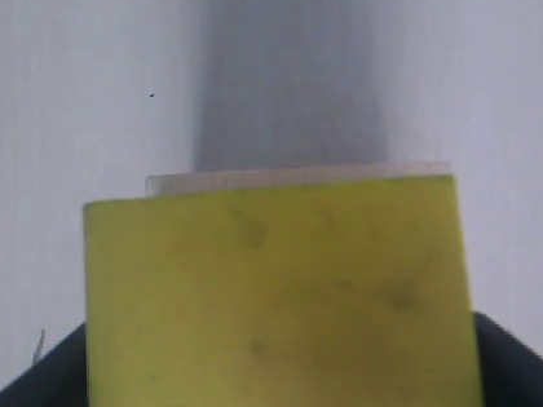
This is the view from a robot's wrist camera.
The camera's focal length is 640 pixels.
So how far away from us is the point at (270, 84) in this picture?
243mm
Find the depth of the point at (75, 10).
249mm
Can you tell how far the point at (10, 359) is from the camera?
238mm
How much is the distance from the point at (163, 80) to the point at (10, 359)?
118mm
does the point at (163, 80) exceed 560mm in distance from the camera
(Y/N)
N
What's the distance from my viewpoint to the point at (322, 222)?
101mm
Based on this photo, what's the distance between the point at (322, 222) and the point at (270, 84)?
151mm
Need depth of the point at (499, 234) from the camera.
235mm
